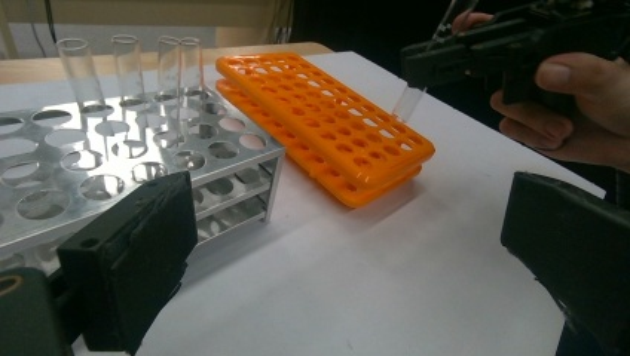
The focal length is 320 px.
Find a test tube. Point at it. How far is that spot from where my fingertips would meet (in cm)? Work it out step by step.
Where the fingertips would meet: at (343, 183), depth ≈ 11.2 cm
Test tube: at (73, 48), depth ≈ 17.6 cm
Ahead = object depth − fingertip depth = 17.6 − 11.2 = 6.4 cm
Right of the fingertips ≈ -14.3 cm
Down from the fingertips ≈ -7.4 cm
Total distance = √(ahead² + right² + down²) = √(6.4² + (-14.3)² + (-7.4)²) = 17.3 cm
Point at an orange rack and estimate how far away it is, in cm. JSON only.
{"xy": [360, 152], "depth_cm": 29.2}
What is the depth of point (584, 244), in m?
0.070
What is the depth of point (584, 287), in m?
0.070
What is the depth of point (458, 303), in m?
0.250
